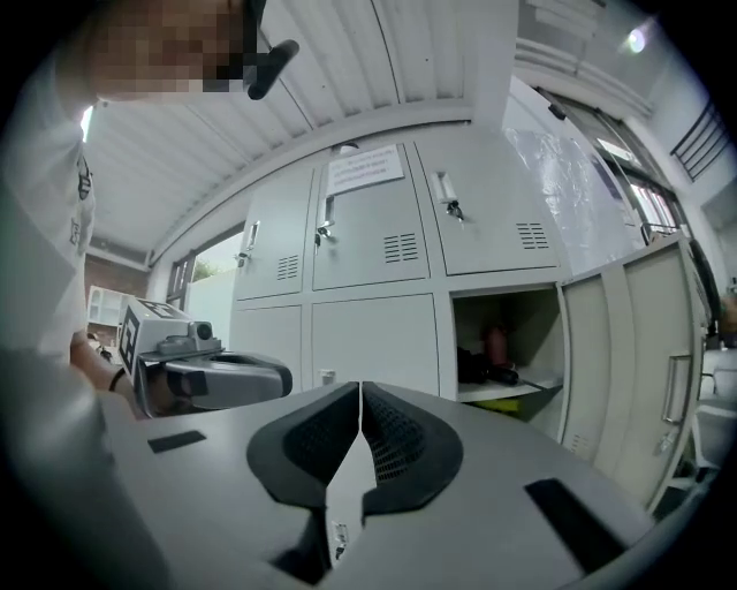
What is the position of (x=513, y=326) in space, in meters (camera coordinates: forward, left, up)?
(0.517, -0.524, -0.120)

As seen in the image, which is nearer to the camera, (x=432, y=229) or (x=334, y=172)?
(x=432, y=229)

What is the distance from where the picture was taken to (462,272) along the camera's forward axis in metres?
0.31

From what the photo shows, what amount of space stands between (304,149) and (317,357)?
61.23 inches

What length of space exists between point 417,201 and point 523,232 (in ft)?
0.81

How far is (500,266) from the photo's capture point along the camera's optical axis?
0.965 feet

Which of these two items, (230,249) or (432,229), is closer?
(432,229)

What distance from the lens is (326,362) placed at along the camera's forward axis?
35.4 cm

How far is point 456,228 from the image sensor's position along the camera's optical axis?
330mm

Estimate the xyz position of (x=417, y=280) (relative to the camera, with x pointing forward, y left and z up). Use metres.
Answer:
(0.337, -0.098, 0.026)

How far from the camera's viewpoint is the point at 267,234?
0.49 metres

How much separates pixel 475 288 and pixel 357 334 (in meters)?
0.25

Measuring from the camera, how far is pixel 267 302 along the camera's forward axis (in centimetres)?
43.1

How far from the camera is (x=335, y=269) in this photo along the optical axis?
0.39 m

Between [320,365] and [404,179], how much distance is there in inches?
19.30

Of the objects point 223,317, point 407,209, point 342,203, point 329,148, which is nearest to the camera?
point 407,209

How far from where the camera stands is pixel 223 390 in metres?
0.09

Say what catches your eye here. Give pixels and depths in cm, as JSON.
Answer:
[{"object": "umbrella", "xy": [508, 375], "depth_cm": 28.8}]
